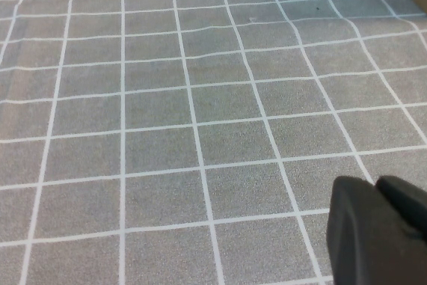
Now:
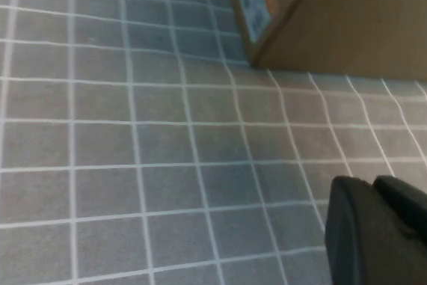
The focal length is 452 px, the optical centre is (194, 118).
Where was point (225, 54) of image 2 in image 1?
[394, 10]
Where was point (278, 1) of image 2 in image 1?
out of view
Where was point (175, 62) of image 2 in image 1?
[342, 23]
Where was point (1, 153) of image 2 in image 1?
[194, 116]
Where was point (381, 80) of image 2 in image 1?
out of view
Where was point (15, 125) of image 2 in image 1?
[200, 92]
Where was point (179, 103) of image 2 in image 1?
[359, 55]
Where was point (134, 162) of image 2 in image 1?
[329, 110]
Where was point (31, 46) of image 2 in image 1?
[198, 33]
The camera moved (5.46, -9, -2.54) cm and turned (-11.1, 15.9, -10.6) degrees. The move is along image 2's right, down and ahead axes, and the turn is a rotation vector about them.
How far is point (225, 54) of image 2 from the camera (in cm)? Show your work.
Match in image 1: (394, 10)
Lens distortion: small
Corrected for the turn = (394, 10) rotated by (11.1, -15.9, 10.6) degrees = (288, -47)
Shift in y = -47 - 54 = -101 px
Pixels from centre = -47 - 118 = -165 px
Depth = (focal length * move down - pixels from centre * move ahead) / shift = (452 * (-9) - (-165) * (-2.54)) / (-101) = (-4068 - 419.1) / (-101) = -4487.1 / (-101) = 44.4 cm
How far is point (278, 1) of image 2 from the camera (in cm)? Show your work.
Match in image 1: out of view, so can't triangulate
Depth: about 39.0 cm
